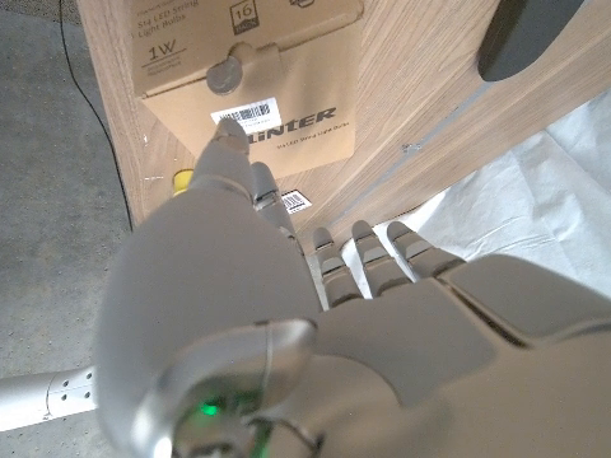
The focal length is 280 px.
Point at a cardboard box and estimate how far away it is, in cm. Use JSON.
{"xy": [276, 46], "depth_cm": 17.1}
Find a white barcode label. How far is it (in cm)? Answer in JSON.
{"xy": [257, 115], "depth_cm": 21.5}
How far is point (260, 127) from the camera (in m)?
0.229
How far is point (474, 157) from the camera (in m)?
0.598
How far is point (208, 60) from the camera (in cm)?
17.5
